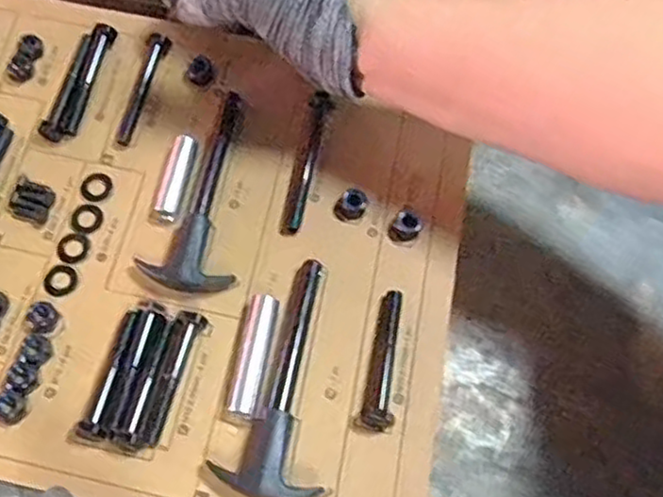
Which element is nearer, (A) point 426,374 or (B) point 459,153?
(A) point 426,374

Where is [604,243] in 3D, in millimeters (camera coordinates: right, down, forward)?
(178, -3, 486)

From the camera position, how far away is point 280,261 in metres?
0.403

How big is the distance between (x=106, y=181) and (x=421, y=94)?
19.1 centimetres

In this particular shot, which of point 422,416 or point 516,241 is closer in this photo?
point 422,416

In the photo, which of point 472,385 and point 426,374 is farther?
point 472,385

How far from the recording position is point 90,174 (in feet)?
1.363

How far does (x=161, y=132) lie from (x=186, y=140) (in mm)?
25

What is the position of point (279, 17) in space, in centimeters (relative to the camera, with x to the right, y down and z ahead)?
(-2.8, -11.9, 36.1)

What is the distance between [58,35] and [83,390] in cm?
23.5

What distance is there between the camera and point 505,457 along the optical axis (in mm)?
417

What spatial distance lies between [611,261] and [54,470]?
14.35 inches

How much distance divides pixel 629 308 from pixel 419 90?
0.682ft

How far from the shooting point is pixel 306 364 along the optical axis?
380 millimetres

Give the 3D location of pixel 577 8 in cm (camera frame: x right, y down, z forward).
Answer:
(11.2, -11.1, 34.0)

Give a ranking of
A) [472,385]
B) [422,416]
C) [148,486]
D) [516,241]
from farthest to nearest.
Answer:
[516,241], [472,385], [422,416], [148,486]

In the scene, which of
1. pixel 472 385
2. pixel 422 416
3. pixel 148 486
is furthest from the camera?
pixel 472 385

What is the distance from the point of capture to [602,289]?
473mm

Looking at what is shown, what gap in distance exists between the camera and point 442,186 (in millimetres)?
429

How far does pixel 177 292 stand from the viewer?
1.283 feet

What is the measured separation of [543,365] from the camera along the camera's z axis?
44.5 cm

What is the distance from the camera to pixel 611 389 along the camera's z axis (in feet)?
1.456

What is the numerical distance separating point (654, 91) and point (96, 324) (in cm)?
30.0
